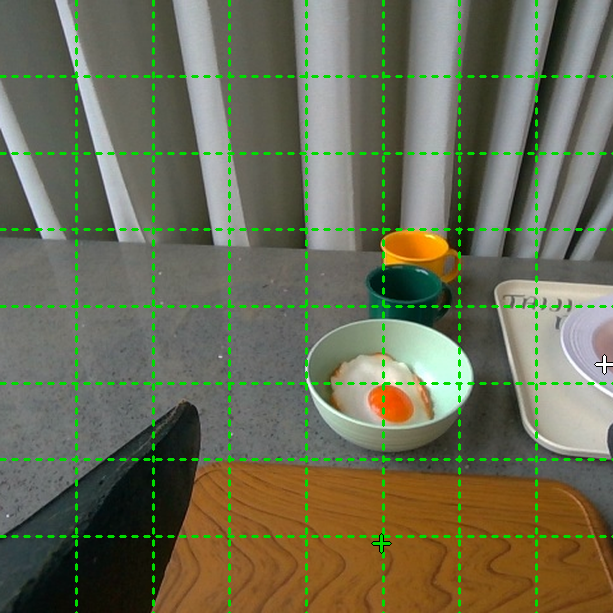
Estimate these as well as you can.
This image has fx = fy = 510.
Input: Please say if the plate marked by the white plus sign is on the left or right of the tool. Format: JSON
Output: {"value": "right"}
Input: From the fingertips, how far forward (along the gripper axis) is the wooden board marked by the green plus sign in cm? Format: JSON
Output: {"value_cm": 12.4}
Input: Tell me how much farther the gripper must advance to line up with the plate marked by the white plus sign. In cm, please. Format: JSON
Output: {"value_cm": 31.1}
